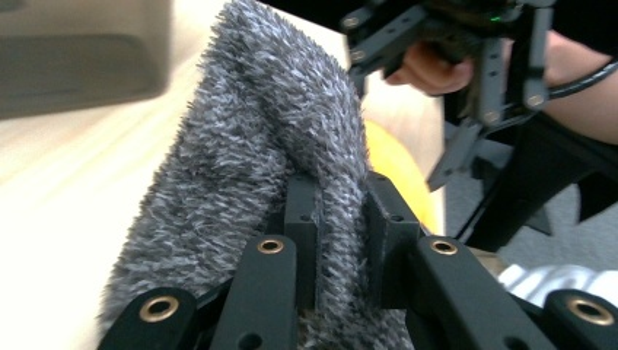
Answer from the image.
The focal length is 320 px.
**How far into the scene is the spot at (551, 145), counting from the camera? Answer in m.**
The spot at (551, 145) sits about 0.385 m away.

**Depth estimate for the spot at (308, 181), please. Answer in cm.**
It's roughly 9.2 cm from the lens.

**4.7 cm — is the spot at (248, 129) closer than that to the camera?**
No

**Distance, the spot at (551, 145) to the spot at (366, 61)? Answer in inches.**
approx 13.4 in

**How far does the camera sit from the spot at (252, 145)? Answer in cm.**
Somewhere near 9.4 cm.

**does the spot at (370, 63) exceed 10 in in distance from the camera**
No

